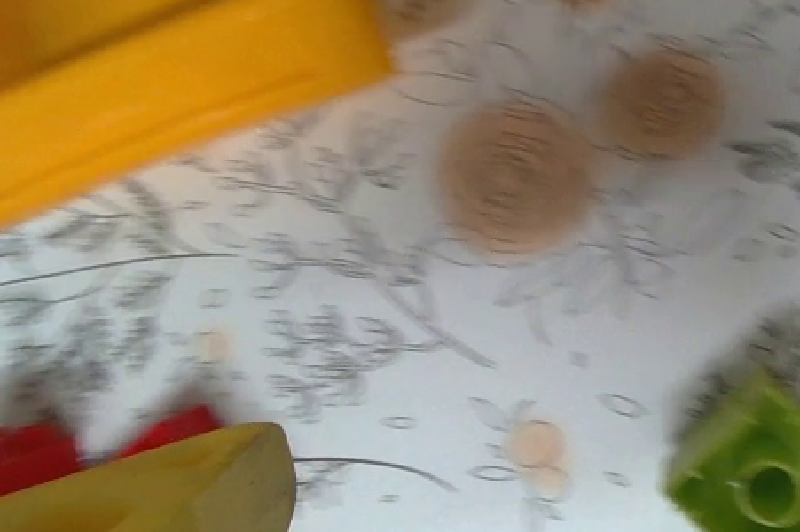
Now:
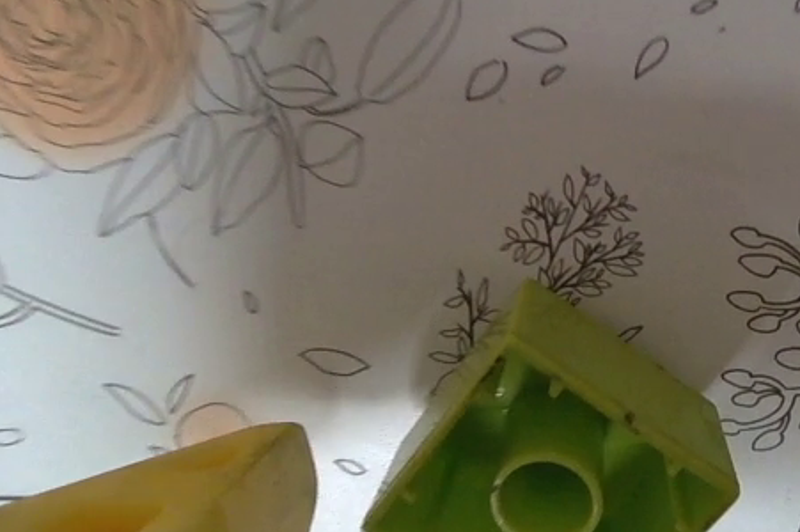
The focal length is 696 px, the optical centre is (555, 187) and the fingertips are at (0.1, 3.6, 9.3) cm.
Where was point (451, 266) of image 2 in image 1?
[708, 356]
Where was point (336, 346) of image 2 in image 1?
[629, 396]
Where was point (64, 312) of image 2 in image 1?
[464, 348]
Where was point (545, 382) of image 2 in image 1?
[781, 415]
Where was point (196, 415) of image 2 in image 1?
[528, 428]
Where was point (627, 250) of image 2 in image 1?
out of view
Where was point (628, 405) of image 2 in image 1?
out of view
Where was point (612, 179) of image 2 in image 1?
out of view
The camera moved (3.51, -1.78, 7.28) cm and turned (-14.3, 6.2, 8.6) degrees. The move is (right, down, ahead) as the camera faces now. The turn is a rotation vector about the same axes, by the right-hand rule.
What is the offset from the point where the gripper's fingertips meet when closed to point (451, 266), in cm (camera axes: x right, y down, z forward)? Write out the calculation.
Same point in image 1: (708, 356)
Lens distortion: small
Without the rotation = (708, 356) rotated by (14.3, -6.2, -8.6) degrees = (637, 160)
Disparity in x = 637 - 451 = 186 px
Pixels from centre = 637 - 555 = 82 px
Depth = (focal length * move right - pixels from centre * move ahead) / disparity = (696 * 3.51 - 82 * 7.28) / 186 = (2442.96 - 596.96) / 186 = 1846 / 186 = 9.9 cm
Right of the camera = (x - centre x) * depth / focal length = (451 - 555) * 9.9 / 696 = -1.5 cm
Down from the camera = (y - centre y) * depth / focal length = (266 - 187) * 9.9 / 696 = 1.1 cm
Offset = (right, down, depth) - fingertips = (-1.5, 1.1, 9.9) - (0.1, 3.6, 9.3) = (-1.6, -2.5, 0.6) cm
Would closing now pinch that exact spot? no
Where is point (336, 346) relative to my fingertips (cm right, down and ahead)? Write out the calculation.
Same point in image 1: (629, 396)
Lens distortion: small
Without the rotation = (629, 396) rotated by (14.3, -6.2, -8.6) degrees = (568, 209)
Disparity in x = 568 - 336 = 232 px
Pixels from centre = 568 - 555 = 13 px
Depth = (focal length * move right - pixels from centre * move ahead) / disparity = (696 * 3.51 - 13 * 7.28) / 232 = (2442.96 - 94.64) / 232 = 2348.32 / 232 = 10.1 cm
Right of the camera = (x - centre x) * depth / focal length = (336 - 555) * 10.1 / 696 = -3.2 cm
Down from the camera = (y - centre y) * depth / focal length = (346 - 187) * 10.1 / 696 = 2.3 cm
Offset = (right, down, depth) - fingertips = (-3.2, 2.3, 10.1) - (0.1, 3.6, 9.3) = (-3.3, -1.3, 0.8) cm
Would closing now pinch that exact spot? maybe
